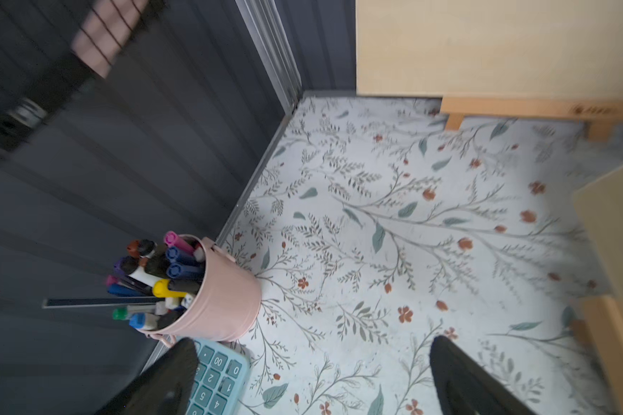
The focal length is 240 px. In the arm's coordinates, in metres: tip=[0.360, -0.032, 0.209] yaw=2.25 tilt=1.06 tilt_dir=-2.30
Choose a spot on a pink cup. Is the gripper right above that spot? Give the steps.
Pink cup: at (219, 318)
Where the gripper would land: (362, 366)
Offset right in the image ≈ -0.140 m
Offset up in the image ≈ 0.043 m
Image right, in the arm's axes = (cos(yaw), sin(yaw)) = (cos(2.25), sin(2.25)) = (-0.628, 0.778)
Image up, in the arm's axes = (-sin(yaw), cos(yaw)) = (-0.778, -0.628)
Move = offset right × image right + offset up × image up = -0.140 × (-0.628, 0.778) + 0.043 × (-0.778, -0.628) = (0.054, -0.136) m
Goal = tip + move = (0.360, -0.032) + (0.054, -0.136) = (0.414, -0.168) m
Distance to move = √(0.054² + (-0.136)²) = 0.146 m
Lined up (within 0.02 m)? 0.146 ≥ 0.02, so no
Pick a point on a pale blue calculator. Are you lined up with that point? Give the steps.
Pale blue calculator: at (222, 372)
Where the gripper would land: (362, 366)
Offset right in the image ≈ -0.162 m
Offset up in the image ≈ -0.004 m
Image right, in the arm's axes = (cos(yaw), sin(yaw)) = (cos(2.25), sin(2.25)) = (-0.628, 0.778)
Image up, in the arm's axes = (-sin(yaw), cos(yaw)) = (-0.778, -0.628)
Move = offset right × image right + offset up × image up = -0.162 × (-0.628, 0.778) + (-0.004) × (-0.778, -0.628) = (0.105, -0.124) m
Goal = tip + move = (0.360, -0.032) + (0.105, -0.124) = (0.465, -0.156) m
Distance to move = √(0.105² + (-0.124)²) = 0.162 m
Lined up (within 0.02 m)? 0.162 ≥ 0.02, so no
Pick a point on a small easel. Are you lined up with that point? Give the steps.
Small easel: at (594, 110)
Where the gripper would land: (362, 366)
Offset right in the image ≈ 0.279 m
Offset up in the image ≈ 0.217 m
Image right, in the arm's axes = (cos(yaw), sin(yaw)) = (cos(2.25), sin(2.25)) = (-0.628, 0.778)
Image up, in the arm's axes = (-sin(yaw), cos(yaw)) = (-0.778, -0.628)
Move = offset right × image right + offset up × image up = 0.279 × (-0.628, 0.778) + 0.217 × (-0.778, -0.628) = (-0.344, 0.081) m
Goal = tip + move = (0.360, -0.032) + (-0.344, 0.081) = (0.016, 0.049) m
Distance to move = √((-0.344)² + 0.081²) = 0.353 m
Lined up (within 0.02 m)? 0.353 ≥ 0.02, so no
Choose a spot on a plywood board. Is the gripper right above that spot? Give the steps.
Plywood board: at (554, 49)
Where the gripper would land: (362, 366)
Offset right in the image ≈ 0.247 m
Offset up in the image ≈ 0.267 m
Image right, in the arm's axes = (cos(yaw), sin(yaw)) = (cos(2.25), sin(2.25)) = (-0.628, 0.778)
Image up, in the arm's axes = (-sin(yaw), cos(yaw)) = (-0.778, -0.628)
Move = offset right × image right + offset up × image up = 0.247 × (-0.628, 0.778) + 0.267 × (-0.778, -0.628) = (-0.363, 0.024) m
Goal = tip + move = (0.360, -0.032) + (-0.363, 0.024) = (-0.003, -0.008) m
Distance to move = √((-0.363)² + 0.024²) = 0.364 m
Lined up (within 0.02 m)? 0.364 ≥ 0.02, so no
